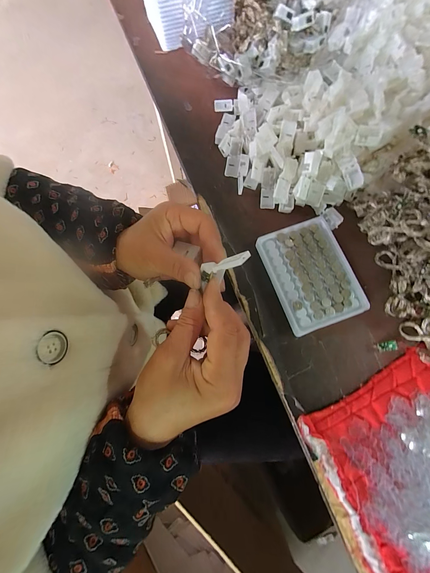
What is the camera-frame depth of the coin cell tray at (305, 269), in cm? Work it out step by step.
Edges: (290, 226), (333, 324)
Real span across the line of sight ~ 13.6 cm
Apparent span = sqrt((333 - 290)**2 + (324 - 226)**2) = 107 px
Focal length ~ 250 px
Distance from the camera = focal length * real span / apparent span = 250 * 13.6 / 107 = 31.8 cm
